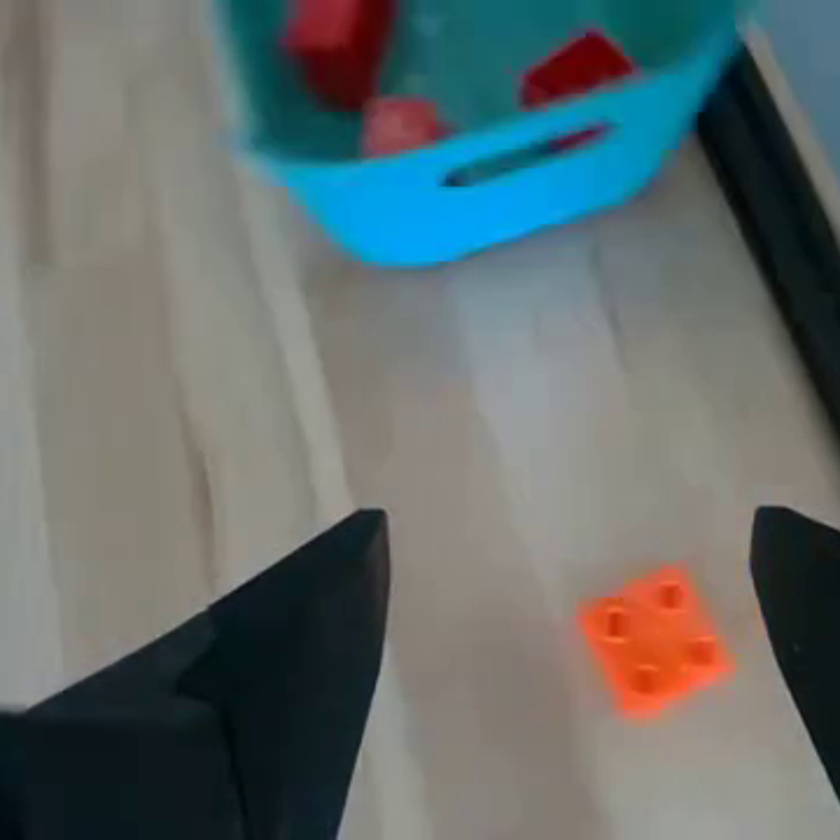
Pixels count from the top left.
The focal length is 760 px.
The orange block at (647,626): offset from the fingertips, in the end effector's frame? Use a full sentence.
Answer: You'd move 2.6 cm to the right, 6.7 cm down and 7.2 cm forward.
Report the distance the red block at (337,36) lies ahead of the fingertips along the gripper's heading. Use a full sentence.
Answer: In the pointing direction, the distance still to close between the jaws and the red block at (337,36) is 18.4 cm.
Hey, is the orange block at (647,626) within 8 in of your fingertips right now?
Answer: yep
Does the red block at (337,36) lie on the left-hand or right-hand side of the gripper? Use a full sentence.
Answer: Horizontally, the red block at (337,36) is offset from the gripper to the left.
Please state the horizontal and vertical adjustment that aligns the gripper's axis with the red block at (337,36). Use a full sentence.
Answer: The gripper should go 6.8 cm to the left and 8.7 cm up.
